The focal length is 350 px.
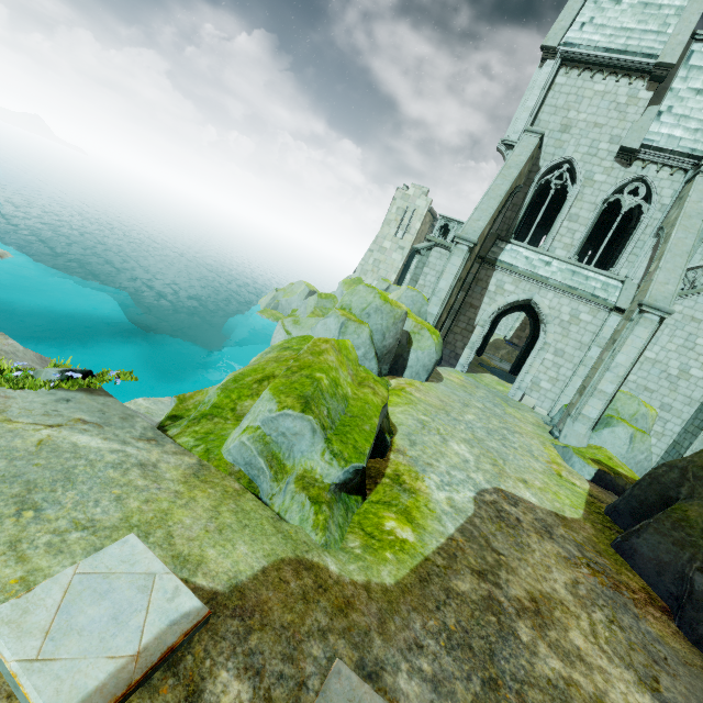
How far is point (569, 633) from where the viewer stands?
14.9ft

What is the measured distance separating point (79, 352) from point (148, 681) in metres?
26.7

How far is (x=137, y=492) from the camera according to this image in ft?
12.1

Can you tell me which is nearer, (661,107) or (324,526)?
(324,526)

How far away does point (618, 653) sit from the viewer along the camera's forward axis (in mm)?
4566

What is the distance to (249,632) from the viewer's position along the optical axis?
2891 millimetres

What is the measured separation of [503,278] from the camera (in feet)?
58.3

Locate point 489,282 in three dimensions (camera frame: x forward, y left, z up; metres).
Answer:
(18.08, -7.09, 3.53)

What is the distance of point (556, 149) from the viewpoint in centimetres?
1711

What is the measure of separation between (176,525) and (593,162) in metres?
21.3

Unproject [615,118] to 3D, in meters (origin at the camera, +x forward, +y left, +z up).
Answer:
(16.08, -12.08, 10.68)

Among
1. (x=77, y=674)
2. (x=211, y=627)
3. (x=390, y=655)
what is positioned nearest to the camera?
(x=77, y=674)

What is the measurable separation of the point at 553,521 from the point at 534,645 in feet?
12.0

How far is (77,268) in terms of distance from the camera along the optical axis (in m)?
62.5

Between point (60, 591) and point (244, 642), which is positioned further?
point (244, 642)

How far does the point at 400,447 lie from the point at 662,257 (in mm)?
12640

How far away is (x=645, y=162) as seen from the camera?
15.7 m

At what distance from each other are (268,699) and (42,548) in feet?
6.96

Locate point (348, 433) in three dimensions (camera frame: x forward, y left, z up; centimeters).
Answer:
(552, 4, -129)

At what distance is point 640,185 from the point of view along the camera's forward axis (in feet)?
52.2

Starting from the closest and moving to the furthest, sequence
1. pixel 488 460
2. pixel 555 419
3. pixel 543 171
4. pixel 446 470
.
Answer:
1. pixel 446 470
2. pixel 488 460
3. pixel 555 419
4. pixel 543 171

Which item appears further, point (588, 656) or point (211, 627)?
point (588, 656)

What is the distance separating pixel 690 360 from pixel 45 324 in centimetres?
3709
